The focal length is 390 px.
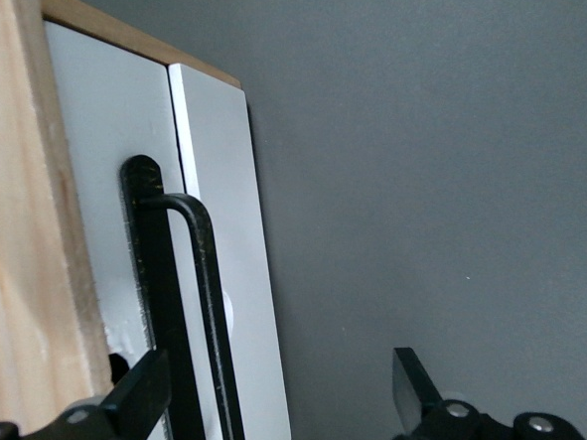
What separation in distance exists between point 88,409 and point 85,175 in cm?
9.6

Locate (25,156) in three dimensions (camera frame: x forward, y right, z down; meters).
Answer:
(0.148, -0.101, -0.024)

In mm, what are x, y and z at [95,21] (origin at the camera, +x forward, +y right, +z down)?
(179, -90, -90)

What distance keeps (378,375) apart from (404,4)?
0.313m

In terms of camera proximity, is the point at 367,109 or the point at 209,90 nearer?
the point at 209,90

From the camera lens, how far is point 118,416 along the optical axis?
0.376ft

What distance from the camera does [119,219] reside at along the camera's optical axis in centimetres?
18.1

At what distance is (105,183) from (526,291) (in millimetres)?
309

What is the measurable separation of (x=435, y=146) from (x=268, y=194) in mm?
147

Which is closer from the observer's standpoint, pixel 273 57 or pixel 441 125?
pixel 441 125

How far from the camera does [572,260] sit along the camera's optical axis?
28.9cm

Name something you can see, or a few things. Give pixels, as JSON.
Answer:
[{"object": "white-fronted wooden drawer", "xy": [224, 274]}]

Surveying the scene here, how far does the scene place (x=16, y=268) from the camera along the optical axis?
0.517ft

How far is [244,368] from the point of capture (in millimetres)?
278

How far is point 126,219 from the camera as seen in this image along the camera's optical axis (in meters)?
0.185

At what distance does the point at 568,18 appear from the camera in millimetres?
268

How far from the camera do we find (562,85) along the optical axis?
10.82 inches

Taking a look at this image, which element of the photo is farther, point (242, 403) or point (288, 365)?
point (288, 365)
